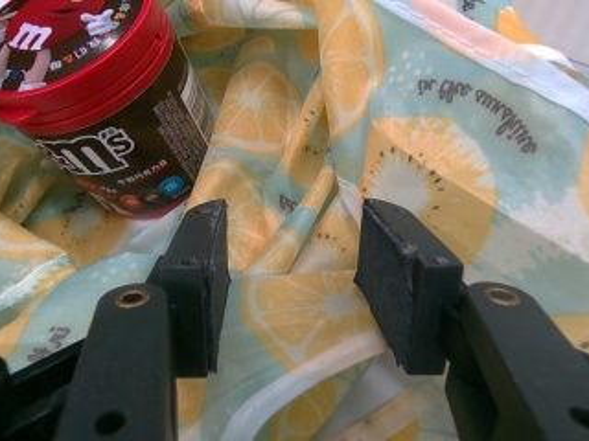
what is distance of the point at x=96, y=48 to the camera
=> 107 mm
I need to know which of the point at x=146, y=54 and the point at x=109, y=316 is farther from the camera.
=> The point at x=146, y=54
Guess how far the point at x=34, y=103 is from the lens.
=> 106 mm
How far would I have to move to get from the point at x=122, y=52 to the point at x=96, y=48 in a straight line?
=> 7 mm
distance from camera to the point at x=429, y=103?
=> 117 mm
From the camera, how far is the point at x=10, y=101?
=> 106 mm
How far off is the point at x=146, y=54 from the point at x=34, y=103?
=> 34 mm
Find the distance between the point at x=122, y=52 and the camera.
=> 108 mm
